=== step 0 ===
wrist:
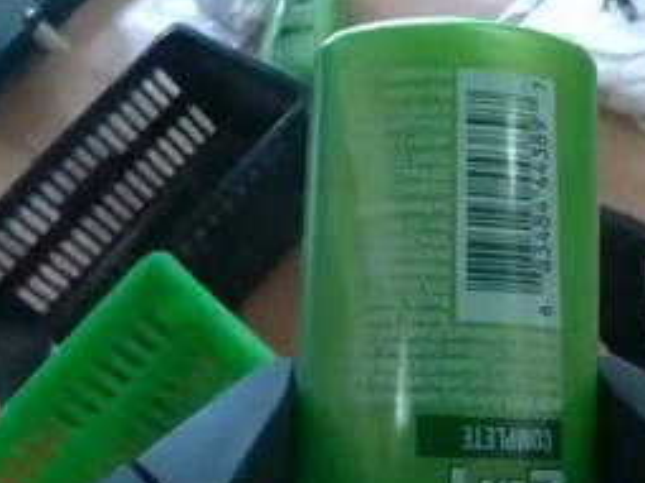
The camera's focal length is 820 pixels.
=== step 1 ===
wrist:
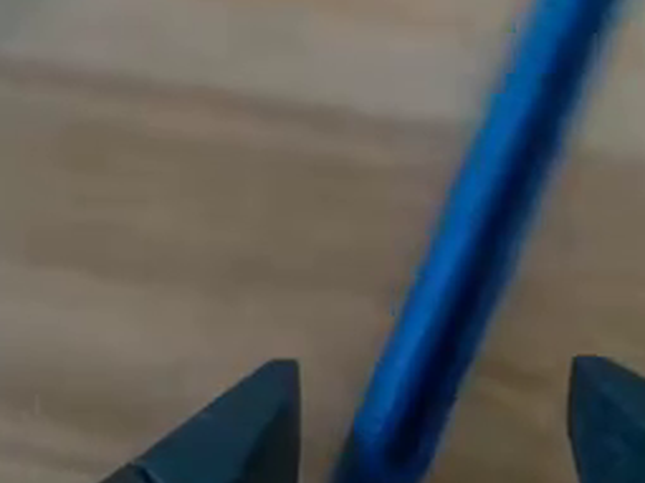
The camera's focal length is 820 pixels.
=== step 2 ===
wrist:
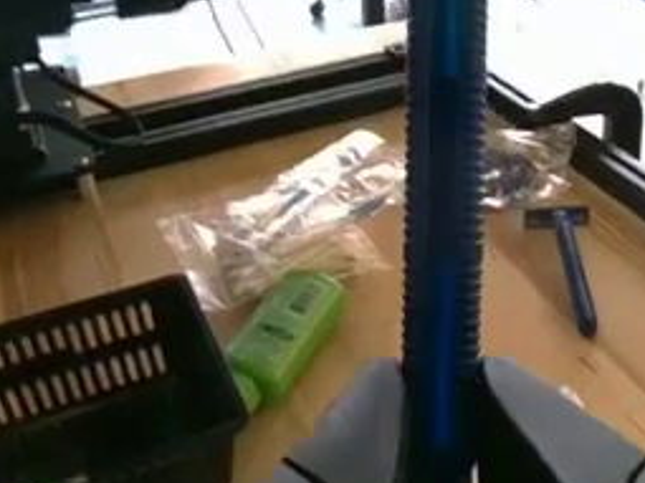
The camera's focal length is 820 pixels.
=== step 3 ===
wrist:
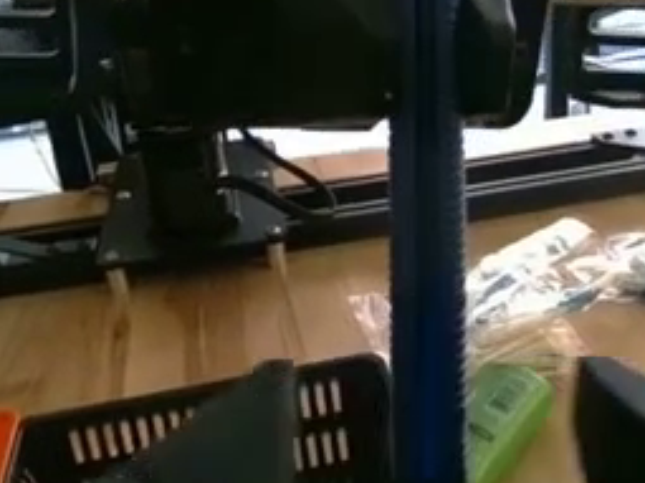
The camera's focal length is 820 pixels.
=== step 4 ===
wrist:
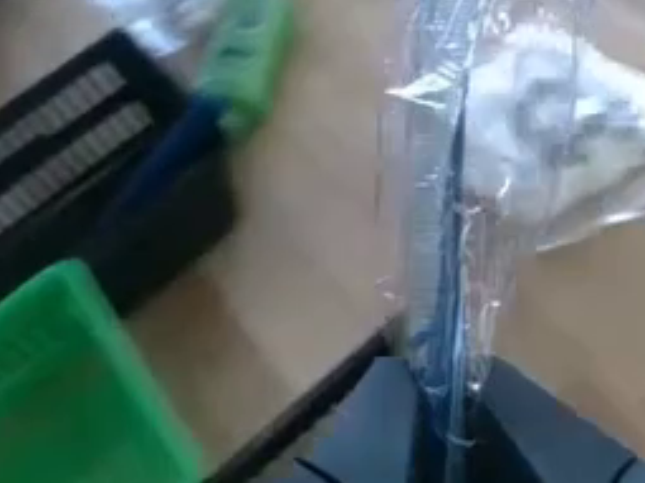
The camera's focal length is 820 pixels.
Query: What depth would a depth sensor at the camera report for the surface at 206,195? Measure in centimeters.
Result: 33.3
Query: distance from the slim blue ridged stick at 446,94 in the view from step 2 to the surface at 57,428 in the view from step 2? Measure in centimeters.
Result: 34.2
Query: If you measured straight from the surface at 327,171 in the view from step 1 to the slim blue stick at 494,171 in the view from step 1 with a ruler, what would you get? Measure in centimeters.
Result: 2.4
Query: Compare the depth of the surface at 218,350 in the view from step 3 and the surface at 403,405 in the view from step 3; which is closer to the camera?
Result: surface at 403,405 in the view from step 3
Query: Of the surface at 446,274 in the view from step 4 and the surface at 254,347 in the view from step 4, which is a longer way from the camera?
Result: surface at 254,347 in the view from step 4
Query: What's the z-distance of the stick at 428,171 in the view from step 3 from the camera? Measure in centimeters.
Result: 9.8
